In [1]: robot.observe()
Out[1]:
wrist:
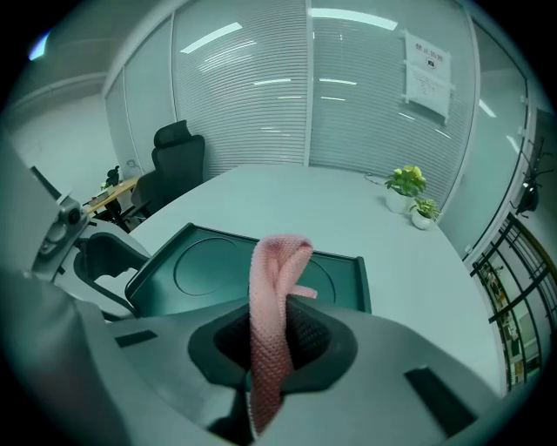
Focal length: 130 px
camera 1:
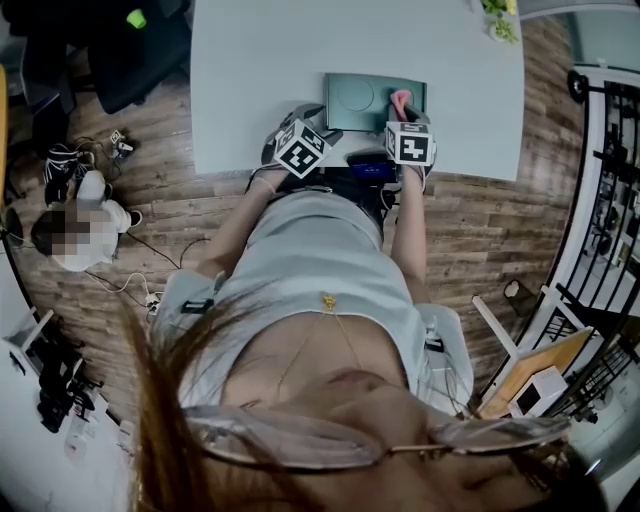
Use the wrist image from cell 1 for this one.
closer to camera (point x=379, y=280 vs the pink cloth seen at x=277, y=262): The pink cloth seen at x=277, y=262
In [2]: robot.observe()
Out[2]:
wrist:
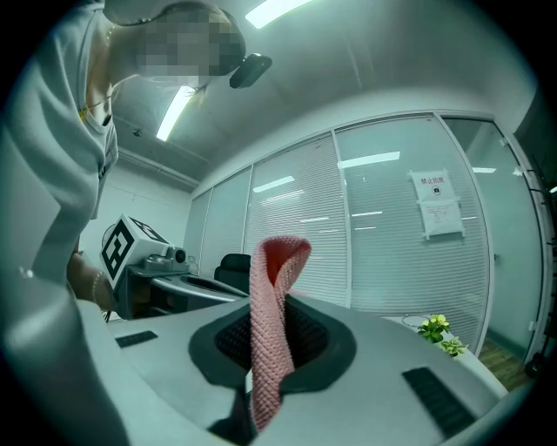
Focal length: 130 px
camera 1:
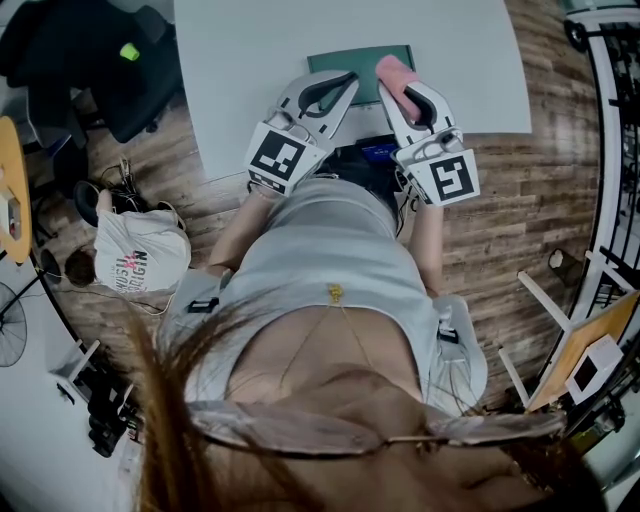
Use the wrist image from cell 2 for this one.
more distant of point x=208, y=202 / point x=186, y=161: Point x=186, y=161
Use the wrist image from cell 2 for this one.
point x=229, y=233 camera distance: 158 cm
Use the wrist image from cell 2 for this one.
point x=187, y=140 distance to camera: 209 cm
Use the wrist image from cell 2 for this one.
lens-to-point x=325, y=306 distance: 7 cm
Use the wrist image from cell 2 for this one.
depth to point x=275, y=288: 9 cm
